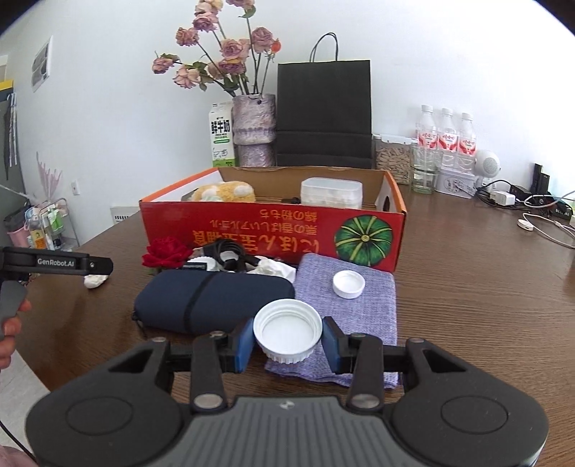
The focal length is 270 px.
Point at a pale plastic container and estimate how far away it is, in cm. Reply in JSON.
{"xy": [318, 192], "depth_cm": 27.5}
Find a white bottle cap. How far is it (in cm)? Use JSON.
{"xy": [288, 328], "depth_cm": 13.2}
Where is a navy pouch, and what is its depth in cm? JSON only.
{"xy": [180, 300], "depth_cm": 19.9}
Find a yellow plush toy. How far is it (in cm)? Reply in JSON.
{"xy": [228, 192], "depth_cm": 39.5}
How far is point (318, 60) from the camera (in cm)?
60.4
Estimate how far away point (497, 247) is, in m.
0.321
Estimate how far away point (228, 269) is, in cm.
25.9
